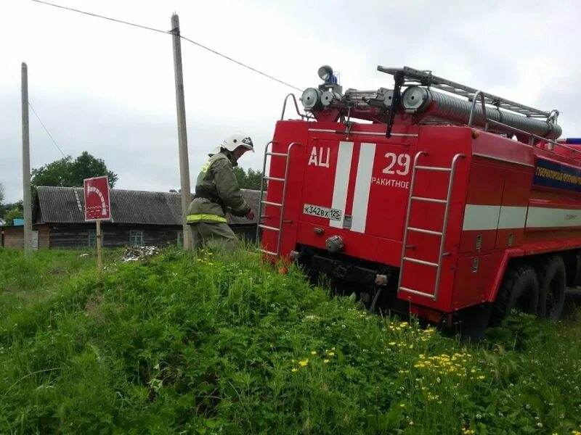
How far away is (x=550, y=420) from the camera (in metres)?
3.01

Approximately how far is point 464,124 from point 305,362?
3484 millimetres

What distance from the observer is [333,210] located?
527 centimetres

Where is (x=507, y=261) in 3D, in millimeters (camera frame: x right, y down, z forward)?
(2308, 468, 5004)

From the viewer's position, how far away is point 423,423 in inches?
113

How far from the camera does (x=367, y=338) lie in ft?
12.4

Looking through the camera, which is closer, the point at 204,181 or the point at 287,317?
the point at 287,317

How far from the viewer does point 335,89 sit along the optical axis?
555 centimetres

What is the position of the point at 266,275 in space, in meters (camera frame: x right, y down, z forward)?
(-0.23, 0.57, 4.58)

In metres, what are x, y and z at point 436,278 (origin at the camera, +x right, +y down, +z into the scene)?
(1.34, 0.56, 4.31)

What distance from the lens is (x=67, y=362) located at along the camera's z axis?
3.30m

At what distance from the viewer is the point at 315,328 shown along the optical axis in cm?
381

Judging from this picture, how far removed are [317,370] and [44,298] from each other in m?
3.19

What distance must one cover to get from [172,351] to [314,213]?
260 cm

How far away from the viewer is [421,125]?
15.0 ft

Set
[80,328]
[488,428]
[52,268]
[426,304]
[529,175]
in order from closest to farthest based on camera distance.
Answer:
[488,428] < [80,328] < [426,304] < [529,175] < [52,268]

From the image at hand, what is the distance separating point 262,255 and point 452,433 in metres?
3.19

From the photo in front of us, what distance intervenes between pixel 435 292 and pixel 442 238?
51 cm

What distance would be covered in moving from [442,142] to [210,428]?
317cm

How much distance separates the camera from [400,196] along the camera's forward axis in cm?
473

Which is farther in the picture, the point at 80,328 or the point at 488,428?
the point at 80,328

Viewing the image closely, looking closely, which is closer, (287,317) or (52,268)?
(287,317)

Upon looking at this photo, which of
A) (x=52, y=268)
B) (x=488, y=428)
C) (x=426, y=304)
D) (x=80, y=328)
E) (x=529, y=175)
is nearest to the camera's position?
(x=488, y=428)
